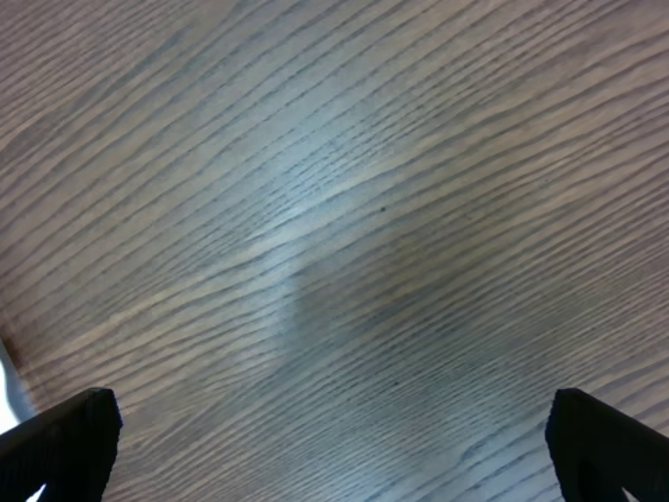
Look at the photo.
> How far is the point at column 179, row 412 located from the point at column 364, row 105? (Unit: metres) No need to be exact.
~0.21 m
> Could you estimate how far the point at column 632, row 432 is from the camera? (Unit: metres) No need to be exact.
~0.07 m
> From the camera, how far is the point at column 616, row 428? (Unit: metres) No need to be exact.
~0.07 m
